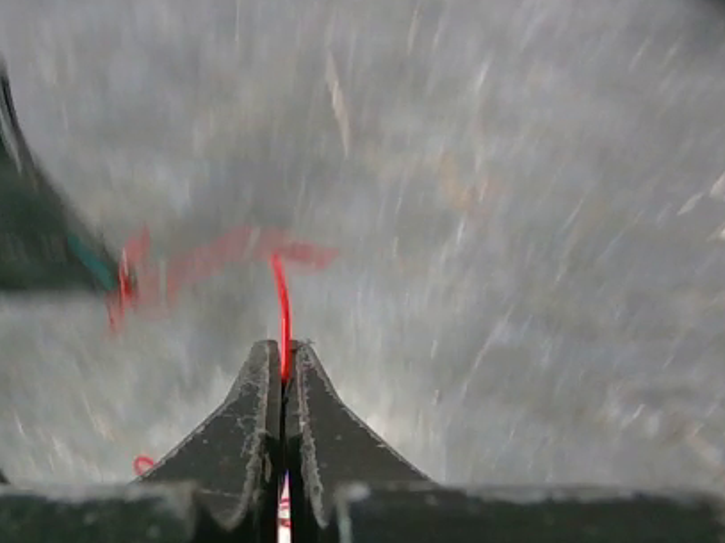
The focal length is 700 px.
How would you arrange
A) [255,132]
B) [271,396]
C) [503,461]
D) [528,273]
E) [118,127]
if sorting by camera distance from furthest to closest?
[118,127]
[255,132]
[528,273]
[503,461]
[271,396]

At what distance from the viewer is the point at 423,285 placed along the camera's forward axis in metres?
0.386

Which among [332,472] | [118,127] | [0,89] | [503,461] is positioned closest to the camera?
[332,472]

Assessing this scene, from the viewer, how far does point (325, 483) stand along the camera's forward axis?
3.06 inches

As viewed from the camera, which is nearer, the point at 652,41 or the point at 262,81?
the point at 652,41

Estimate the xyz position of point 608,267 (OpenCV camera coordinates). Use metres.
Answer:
(0.123, -0.002, 0.365)

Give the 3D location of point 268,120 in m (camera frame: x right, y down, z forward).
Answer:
(-0.062, -0.099, 0.454)

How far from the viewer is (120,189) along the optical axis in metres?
0.466

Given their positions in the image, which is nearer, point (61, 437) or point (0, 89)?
point (0, 89)

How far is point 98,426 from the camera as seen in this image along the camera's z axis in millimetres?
403

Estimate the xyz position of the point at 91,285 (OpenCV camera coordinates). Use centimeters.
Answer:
(-12.5, 0.7, 31.2)

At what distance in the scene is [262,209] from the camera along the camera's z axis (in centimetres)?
43.0

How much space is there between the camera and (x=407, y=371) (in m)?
0.370

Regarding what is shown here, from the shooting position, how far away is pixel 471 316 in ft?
1.224

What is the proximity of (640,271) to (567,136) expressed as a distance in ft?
0.286

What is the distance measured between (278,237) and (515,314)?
0.145 m

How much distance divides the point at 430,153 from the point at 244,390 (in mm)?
319

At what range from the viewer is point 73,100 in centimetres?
51.0

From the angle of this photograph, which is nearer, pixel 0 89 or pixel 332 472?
pixel 332 472

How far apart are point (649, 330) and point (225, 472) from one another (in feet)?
1.013

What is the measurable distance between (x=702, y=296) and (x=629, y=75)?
0.133 meters

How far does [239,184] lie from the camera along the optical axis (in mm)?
441

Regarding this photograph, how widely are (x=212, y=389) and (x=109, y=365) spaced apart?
74 millimetres
